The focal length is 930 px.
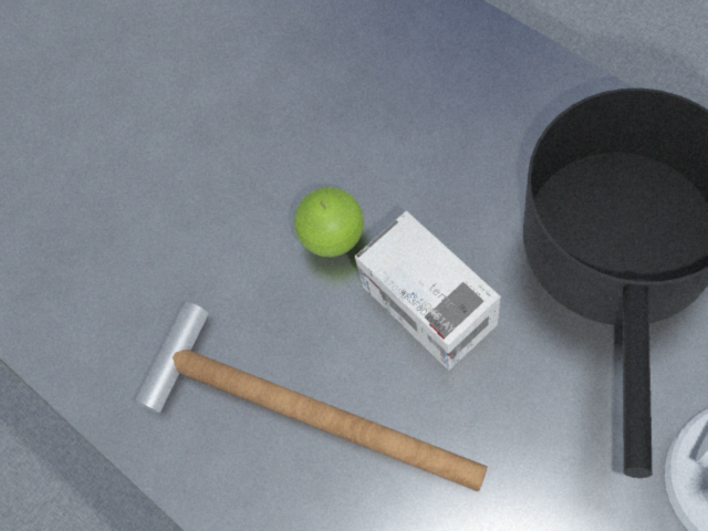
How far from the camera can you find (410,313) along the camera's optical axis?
0.856 metres

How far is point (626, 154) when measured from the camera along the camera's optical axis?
38.11 inches

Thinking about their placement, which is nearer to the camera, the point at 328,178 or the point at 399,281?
the point at 399,281

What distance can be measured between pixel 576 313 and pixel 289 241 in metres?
0.303

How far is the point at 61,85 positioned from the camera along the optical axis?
1.085 metres

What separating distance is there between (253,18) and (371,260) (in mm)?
389

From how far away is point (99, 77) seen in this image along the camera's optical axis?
1.083 m

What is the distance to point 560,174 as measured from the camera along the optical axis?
96.7cm

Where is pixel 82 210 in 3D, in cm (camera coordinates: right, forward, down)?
(-29.8, 101.5, -6.0)

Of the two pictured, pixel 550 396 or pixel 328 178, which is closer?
pixel 550 396

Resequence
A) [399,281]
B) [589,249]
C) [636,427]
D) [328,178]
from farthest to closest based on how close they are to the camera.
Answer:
[328,178], [589,249], [399,281], [636,427]

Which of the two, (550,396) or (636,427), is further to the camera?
(550,396)

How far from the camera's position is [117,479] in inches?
70.29

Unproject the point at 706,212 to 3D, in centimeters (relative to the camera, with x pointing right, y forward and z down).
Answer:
(35.5, 93.3, -5.3)

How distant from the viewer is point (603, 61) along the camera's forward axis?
2037 mm

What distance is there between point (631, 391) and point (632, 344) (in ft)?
0.139

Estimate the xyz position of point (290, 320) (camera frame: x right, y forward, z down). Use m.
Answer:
(-0.065, 0.939, 0.056)

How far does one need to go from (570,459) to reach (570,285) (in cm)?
16.1

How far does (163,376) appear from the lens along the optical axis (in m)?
0.903

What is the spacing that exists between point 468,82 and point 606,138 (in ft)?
0.562

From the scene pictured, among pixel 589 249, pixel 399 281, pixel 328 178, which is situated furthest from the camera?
pixel 328 178

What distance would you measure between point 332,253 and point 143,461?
0.274 metres

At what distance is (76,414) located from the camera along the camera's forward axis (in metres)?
0.924
